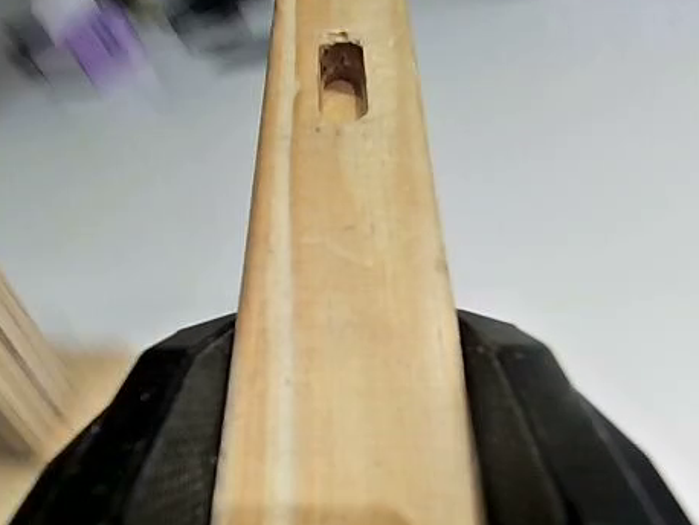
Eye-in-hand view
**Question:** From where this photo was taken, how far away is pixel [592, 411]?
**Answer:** 5.8 centimeters.

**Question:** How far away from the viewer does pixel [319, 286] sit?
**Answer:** 8.2 centimeters.

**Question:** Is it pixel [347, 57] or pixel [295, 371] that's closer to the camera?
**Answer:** Pixel [295, 371].

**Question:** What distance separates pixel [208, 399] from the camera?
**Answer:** 7.2 centimeters.

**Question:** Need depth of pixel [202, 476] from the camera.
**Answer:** 6.6 centimeters.

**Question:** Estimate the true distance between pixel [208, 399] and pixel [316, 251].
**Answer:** 3.2 centimeters.

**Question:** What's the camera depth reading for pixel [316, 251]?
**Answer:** 8.6 centimeters.

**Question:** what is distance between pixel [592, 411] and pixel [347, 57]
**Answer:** 9.3 centimeters.

